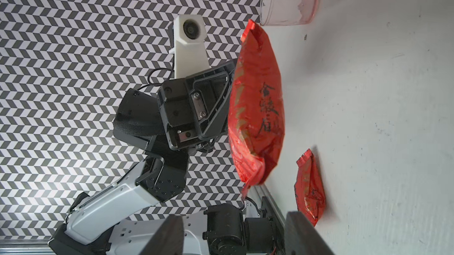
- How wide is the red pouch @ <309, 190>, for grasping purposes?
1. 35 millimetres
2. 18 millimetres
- 1
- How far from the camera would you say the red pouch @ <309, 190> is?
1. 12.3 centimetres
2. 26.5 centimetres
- 2
